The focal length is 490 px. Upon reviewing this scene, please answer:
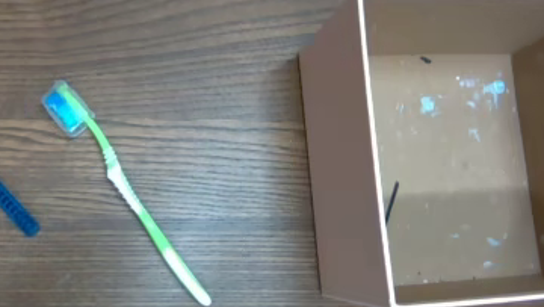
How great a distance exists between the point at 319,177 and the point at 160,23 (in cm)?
16.5

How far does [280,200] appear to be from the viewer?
1.210 ft

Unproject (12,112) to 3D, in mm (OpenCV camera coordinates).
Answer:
(-183, -30, 327)

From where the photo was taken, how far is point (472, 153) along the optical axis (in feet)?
1.37

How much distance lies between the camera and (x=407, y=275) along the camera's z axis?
1.258ft

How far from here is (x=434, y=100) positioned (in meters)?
0.42

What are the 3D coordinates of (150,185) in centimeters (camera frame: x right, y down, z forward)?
(-8.7, 2.3, 34.4)

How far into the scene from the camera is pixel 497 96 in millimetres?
434

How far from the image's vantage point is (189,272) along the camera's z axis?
0.33 meters

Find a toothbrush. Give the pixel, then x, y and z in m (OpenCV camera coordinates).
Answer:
(147, 221), at (-0.087, 0.047, 0.332)

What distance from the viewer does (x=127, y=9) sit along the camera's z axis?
36.6 cm

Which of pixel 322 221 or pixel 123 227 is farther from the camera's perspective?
pixel 322 221

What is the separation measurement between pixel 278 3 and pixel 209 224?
0.18 metres

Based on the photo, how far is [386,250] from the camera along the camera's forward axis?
0.27 m

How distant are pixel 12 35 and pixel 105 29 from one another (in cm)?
6.6

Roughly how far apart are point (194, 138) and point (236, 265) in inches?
3.84

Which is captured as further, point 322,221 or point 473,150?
point 473,150

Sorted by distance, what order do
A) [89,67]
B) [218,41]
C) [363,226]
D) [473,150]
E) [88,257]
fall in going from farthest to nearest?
[473,150], [218,41], [89,67], [88,257], [363,226]
